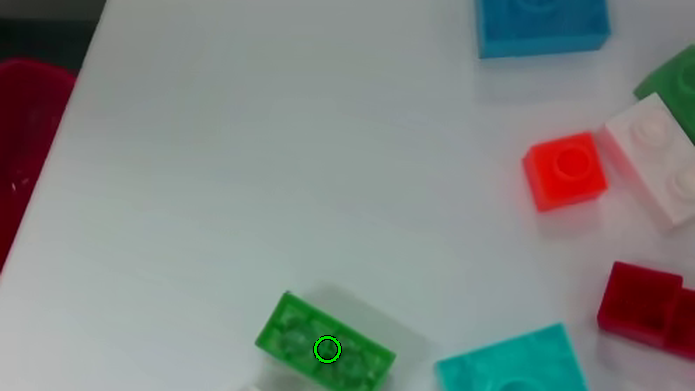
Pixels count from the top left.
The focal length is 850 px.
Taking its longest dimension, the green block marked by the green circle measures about 3 cm.
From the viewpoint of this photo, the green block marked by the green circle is 21 cm away.
